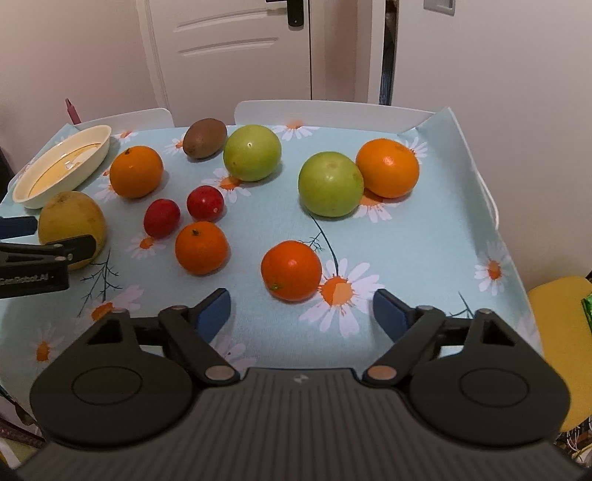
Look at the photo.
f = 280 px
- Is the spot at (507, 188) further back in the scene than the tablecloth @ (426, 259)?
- Yes
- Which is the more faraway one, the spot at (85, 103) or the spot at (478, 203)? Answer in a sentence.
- The spot at (85, 103) is more distant.
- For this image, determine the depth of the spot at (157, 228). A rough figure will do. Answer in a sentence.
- The spot at (157, 228) sits about 21 centimetres away.
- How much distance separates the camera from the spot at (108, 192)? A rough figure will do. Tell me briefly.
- 27 centimetres, roughly.
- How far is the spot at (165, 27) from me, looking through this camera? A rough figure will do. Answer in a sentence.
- It's roughly 92 centimetres from the lens.
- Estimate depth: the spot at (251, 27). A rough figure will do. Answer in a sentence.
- The spot at (251, 27) sits about 92 centimetres away.
